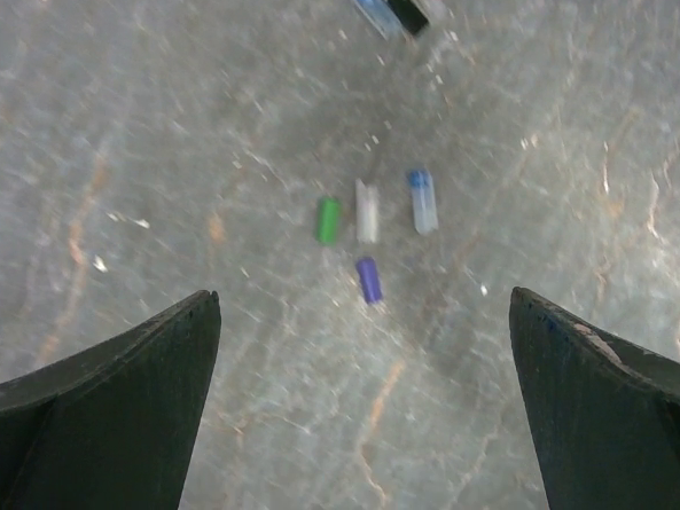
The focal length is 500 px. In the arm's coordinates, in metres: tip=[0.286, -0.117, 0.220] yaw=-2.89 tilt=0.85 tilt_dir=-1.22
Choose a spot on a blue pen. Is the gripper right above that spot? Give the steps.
Blue pen: pixel (369, 0)
Where the gripper would land: (398, 251)
Offset right in the picture: about -0.018 m
Offset up in the picture: about 0.174 m
Picture right, in the arm's axes = (cos(yaw), sin(yaw)) = (cos(-2.89), sin(-2.89)) = (-0.969, -0.249)
Picture up, in the arm's axes = (-sin(yaw), cos(yaw)) = (0.249, -0.969)
Move = offset right * picture right + offset up * picture up = -0.018 * (-0.969, -0.249) + 0.174 * (0.249, -0.969) = (0.061, -0.164) m
New position = tip + move = (0.286, -0.117) + (0.061, -0.164) = (0.347, -0.281) m
Length of the move = sqrt(0.061^2 + (-0.164)^2) = 0.175 m
Lined up (within 0.02 m)? 0.175 >= 0.02, so no
